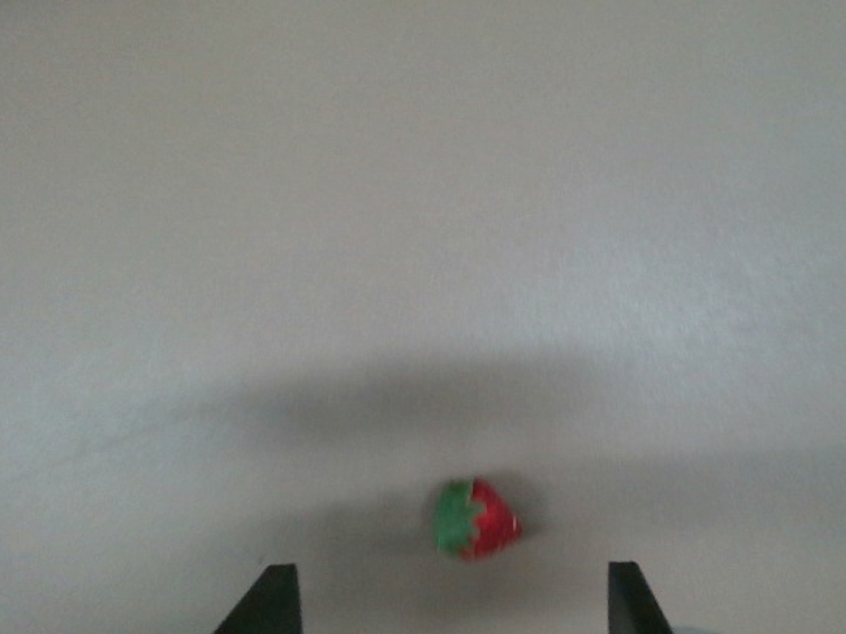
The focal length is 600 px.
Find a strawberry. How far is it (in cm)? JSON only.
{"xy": [476, 521], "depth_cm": 24.9}
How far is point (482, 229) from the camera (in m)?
0.26
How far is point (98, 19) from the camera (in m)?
0.27
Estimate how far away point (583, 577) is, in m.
0.26
